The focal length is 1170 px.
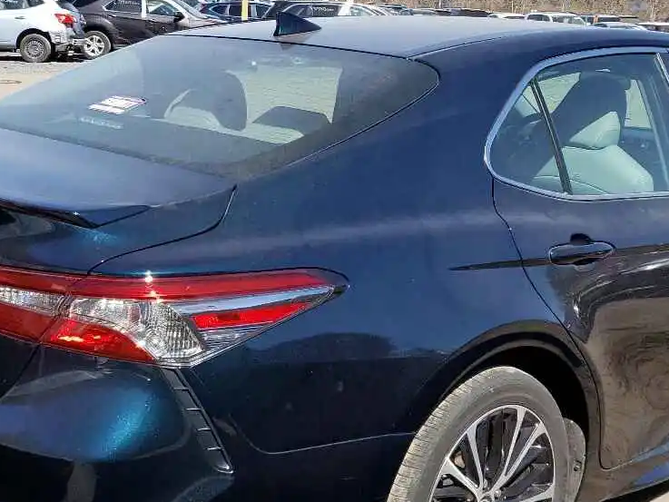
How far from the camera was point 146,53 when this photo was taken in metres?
4.03

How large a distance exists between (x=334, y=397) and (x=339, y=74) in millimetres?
1105

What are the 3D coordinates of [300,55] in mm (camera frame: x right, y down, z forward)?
(-107, -612, 3670)

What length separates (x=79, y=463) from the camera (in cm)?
253

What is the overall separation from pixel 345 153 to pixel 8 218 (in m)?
0.84

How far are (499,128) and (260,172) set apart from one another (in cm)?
82

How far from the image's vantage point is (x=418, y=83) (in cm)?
329

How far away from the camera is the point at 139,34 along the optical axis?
28356 mm

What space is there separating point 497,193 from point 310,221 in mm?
673

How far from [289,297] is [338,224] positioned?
0.26 metres

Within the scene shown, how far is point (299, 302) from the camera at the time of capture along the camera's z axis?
8.86ft

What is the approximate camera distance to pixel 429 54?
3.45 meters

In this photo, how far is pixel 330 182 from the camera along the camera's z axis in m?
2.91

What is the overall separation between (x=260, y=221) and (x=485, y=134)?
0.86 metres

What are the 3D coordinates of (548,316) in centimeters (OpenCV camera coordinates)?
(59, 18, 320)

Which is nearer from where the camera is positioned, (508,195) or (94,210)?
(94,210)

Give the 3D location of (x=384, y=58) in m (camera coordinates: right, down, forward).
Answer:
(0.15, -0.57, 3.45)

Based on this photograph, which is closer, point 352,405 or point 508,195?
point 352,405

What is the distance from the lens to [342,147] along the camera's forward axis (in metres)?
3.01

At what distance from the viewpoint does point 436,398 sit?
9.65 feet
